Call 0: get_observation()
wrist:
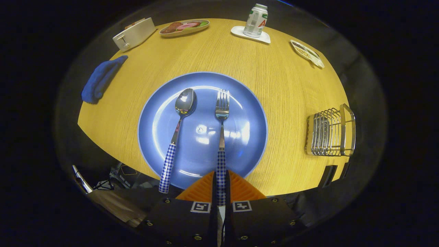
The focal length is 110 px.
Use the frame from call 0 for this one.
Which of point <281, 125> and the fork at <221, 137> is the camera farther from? Point <281, 125>
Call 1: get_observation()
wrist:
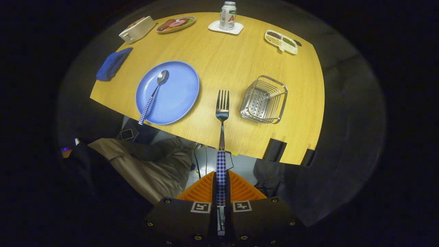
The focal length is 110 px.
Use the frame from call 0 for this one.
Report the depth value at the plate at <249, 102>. 7.2 inches
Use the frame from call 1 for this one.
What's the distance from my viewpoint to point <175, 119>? 10.9 inches
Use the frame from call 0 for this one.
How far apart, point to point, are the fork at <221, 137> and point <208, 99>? 3.2 inches
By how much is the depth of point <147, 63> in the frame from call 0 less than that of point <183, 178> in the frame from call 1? 9.1 inches
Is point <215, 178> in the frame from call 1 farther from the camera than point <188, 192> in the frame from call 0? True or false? True
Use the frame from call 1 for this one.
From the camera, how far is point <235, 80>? 11.9 inches
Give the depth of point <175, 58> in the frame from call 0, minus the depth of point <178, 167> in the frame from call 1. -10.1 inches
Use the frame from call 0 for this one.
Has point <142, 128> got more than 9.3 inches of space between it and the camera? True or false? False
